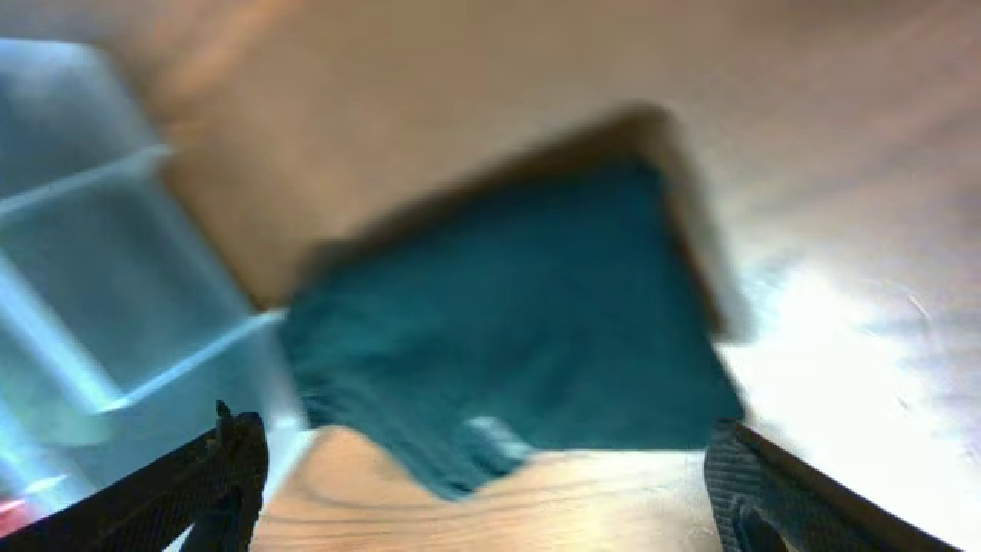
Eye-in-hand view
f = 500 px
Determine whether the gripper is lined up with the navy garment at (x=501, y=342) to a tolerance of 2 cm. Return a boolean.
false

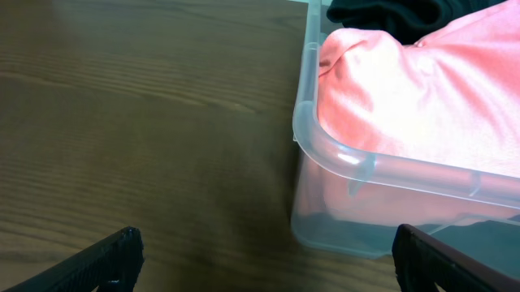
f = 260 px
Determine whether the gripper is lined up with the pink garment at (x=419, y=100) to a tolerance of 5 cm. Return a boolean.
false

